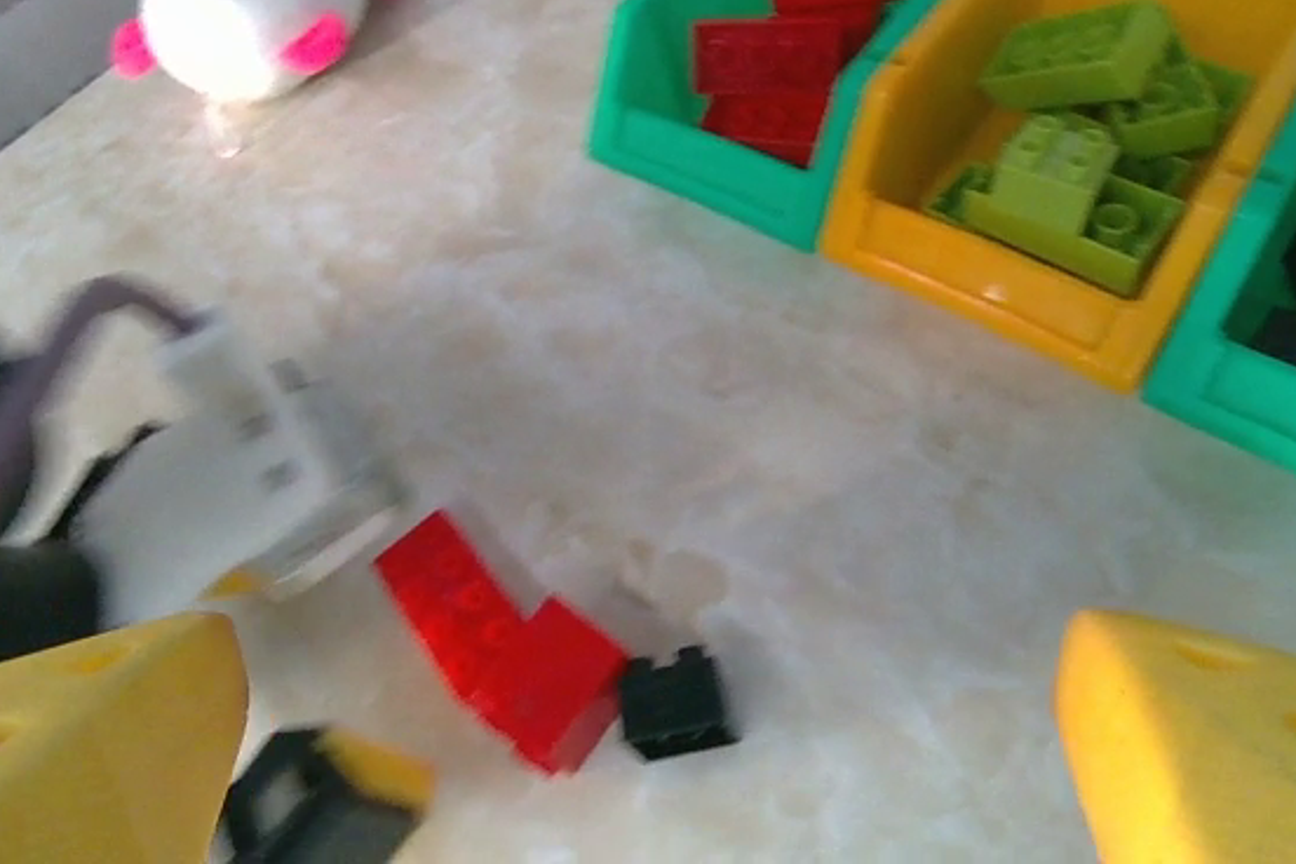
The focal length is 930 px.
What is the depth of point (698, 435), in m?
0.354
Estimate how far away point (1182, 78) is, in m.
0.342
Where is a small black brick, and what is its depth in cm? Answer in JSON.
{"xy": [675, 700], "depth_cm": 26.9}
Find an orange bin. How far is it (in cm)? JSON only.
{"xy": [952, 254], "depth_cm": 32.5}
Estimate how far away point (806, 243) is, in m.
0.357
